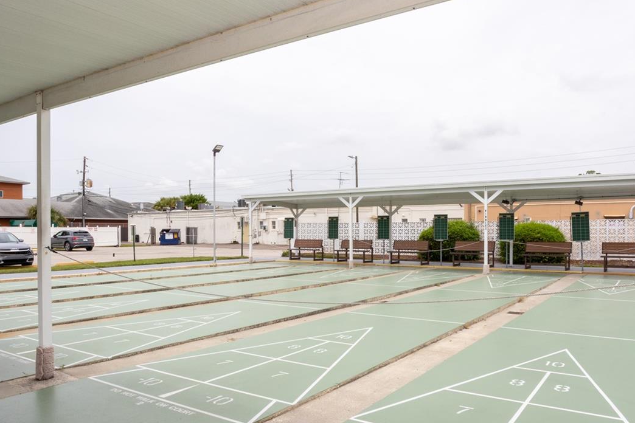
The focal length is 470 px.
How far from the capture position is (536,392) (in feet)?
15.4

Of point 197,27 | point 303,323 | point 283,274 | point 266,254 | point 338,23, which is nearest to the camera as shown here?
point 338,23

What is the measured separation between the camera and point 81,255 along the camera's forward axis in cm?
2918

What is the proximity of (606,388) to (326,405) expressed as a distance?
3015mm

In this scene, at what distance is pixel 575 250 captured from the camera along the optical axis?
2138 cm

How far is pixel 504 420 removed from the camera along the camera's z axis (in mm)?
3970

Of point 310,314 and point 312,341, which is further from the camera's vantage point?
point 310,314

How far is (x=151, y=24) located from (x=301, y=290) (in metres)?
10.2

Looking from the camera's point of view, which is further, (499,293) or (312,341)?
(499,293)

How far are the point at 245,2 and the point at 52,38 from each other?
6.15 ft

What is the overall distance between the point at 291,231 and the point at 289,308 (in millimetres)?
14073

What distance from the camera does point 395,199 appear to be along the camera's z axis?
2221 centimetres

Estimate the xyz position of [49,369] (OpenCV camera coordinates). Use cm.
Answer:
(-313, 187, 540)

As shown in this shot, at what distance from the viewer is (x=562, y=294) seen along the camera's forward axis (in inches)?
468

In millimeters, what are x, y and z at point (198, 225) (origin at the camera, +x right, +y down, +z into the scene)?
(-12860, 1683, 51106)

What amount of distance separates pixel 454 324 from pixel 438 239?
12.4m

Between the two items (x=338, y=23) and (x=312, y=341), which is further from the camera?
(x=312, y=341)

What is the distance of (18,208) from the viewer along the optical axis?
46.8 m

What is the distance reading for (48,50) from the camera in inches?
173

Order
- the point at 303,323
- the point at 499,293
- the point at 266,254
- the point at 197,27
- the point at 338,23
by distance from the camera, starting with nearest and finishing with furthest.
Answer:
the point at 338,23
the point at 197,27
the point at 303,323
the point at 499,293
the point at 266,254

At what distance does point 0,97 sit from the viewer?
235 inches

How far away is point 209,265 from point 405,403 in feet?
60.5

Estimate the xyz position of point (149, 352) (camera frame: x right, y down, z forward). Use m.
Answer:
(-2.39, 2.03, 6.57)
